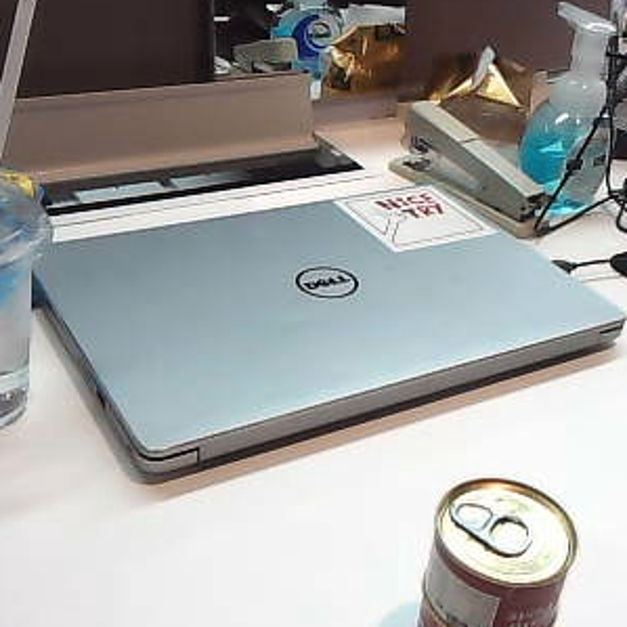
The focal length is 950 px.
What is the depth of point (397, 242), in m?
0.670
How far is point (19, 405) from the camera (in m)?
0.501
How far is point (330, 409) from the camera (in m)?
0.506
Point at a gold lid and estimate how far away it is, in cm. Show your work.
Location: (502, 529)
Endpoints: (437, 531), (573, 531)
Apparent span = 573 - 437 = 136 px
Actual span ≈ 5.3 cm
Depth = focal length · actual span / apparent span = 950 · 5.3 / 136 = 37.0 cm
